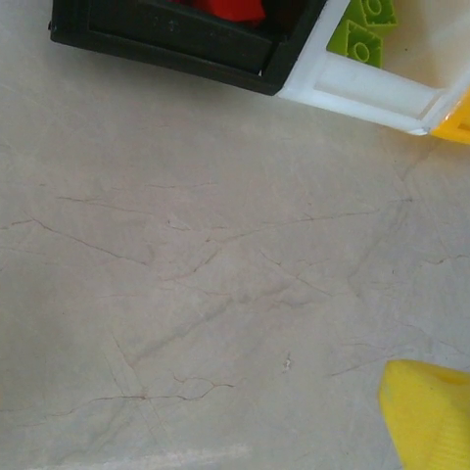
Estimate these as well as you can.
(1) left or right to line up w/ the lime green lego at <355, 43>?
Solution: right
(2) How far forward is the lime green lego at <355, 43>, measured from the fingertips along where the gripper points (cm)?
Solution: 21.1 centimeters
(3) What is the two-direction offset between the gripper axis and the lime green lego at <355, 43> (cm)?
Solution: right by 11.3 centimeters; up by 7.6 centimeters
